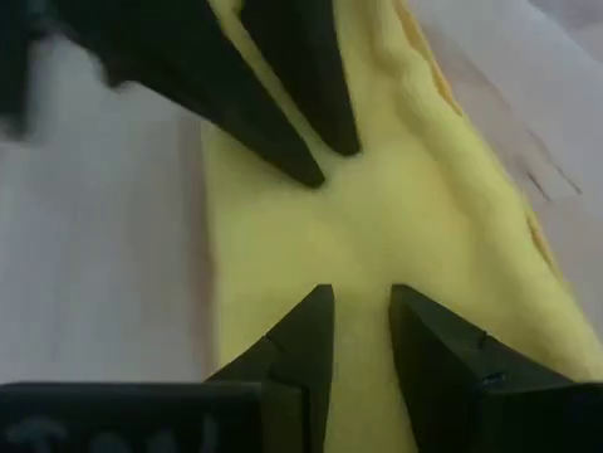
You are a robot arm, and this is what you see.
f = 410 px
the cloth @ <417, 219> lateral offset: 19mm right
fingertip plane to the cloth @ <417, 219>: 23mm
